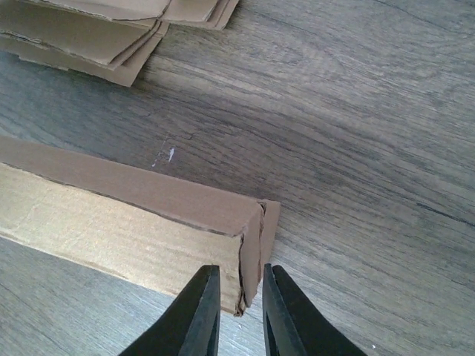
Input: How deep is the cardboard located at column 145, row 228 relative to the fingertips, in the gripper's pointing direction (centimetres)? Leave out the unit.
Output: 3.5
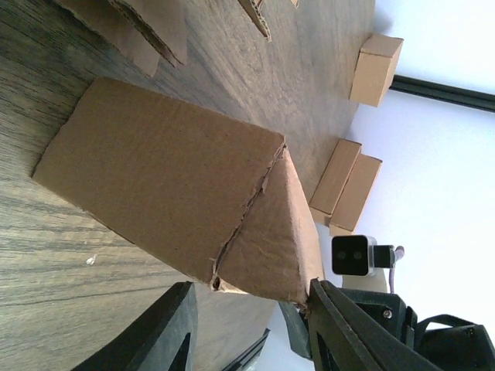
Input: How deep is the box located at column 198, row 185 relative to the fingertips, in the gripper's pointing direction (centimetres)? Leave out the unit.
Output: 2.1
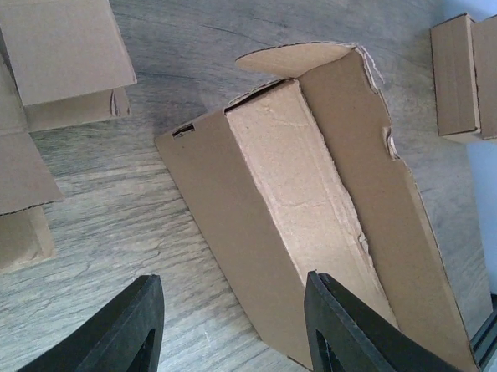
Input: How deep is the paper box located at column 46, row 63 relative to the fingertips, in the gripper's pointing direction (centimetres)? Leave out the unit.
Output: 10.2
